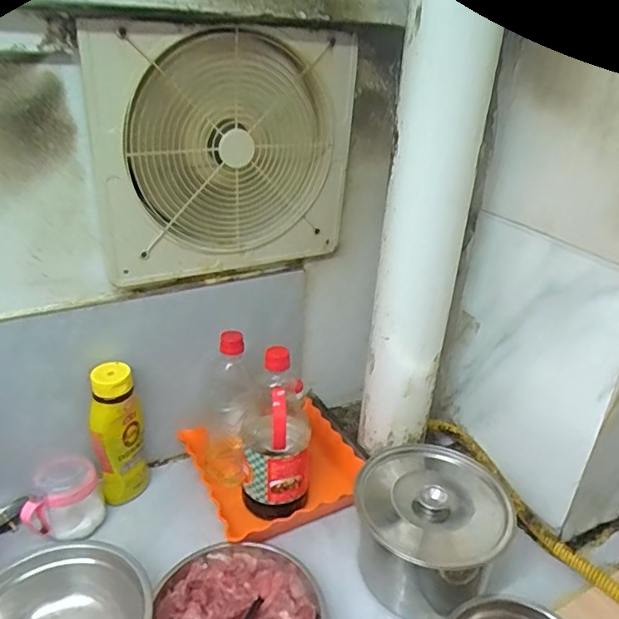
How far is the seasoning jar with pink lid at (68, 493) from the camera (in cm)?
75.6
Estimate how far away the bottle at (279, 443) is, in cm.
76.3
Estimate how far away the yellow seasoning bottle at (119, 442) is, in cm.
79.2
